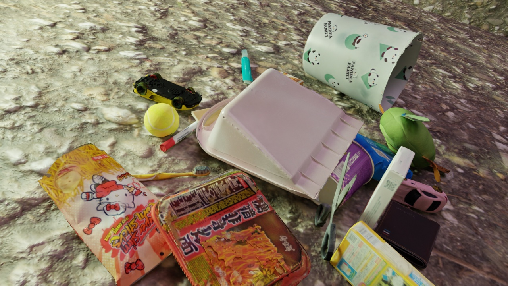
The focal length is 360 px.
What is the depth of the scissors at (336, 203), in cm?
55.2
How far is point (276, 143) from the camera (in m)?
0.615
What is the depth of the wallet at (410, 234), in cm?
64.9
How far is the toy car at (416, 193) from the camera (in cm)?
70.3
